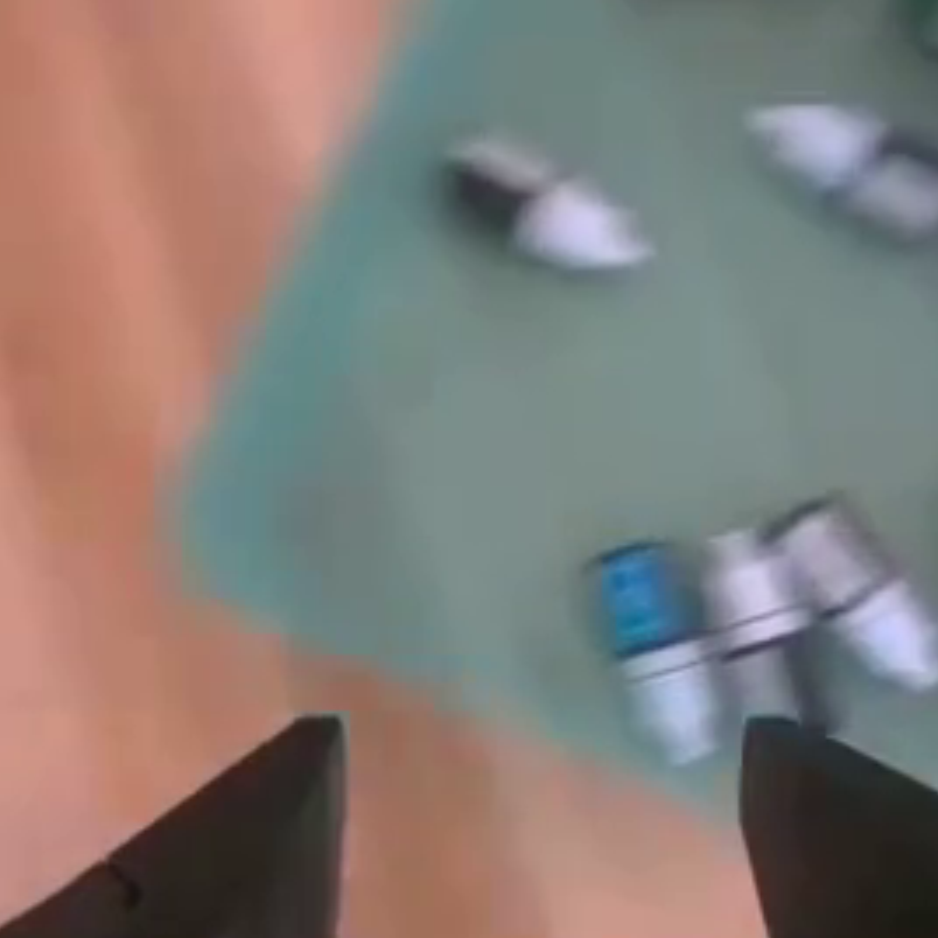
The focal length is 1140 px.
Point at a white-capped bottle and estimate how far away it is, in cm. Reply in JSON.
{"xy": [859, 589], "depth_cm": 24.8}
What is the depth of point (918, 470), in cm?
27.1
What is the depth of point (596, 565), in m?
0.251
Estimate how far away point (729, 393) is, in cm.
27.2
